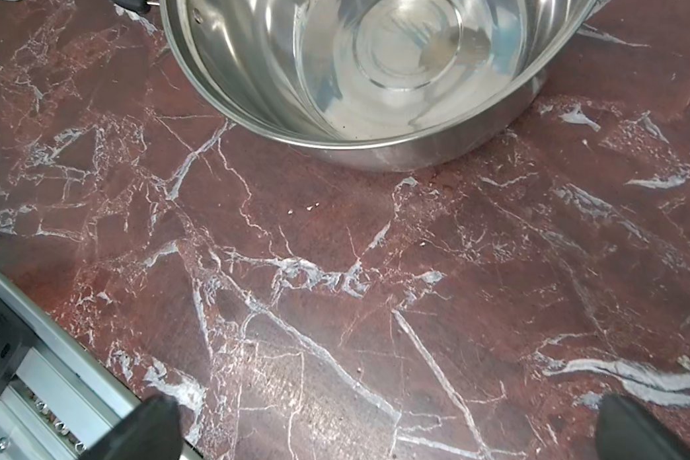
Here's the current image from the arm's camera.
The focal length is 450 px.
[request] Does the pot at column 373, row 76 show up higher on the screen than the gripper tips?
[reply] yes
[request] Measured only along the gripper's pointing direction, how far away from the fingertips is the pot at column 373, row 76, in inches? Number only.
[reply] 11.0
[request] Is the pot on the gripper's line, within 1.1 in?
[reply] yes
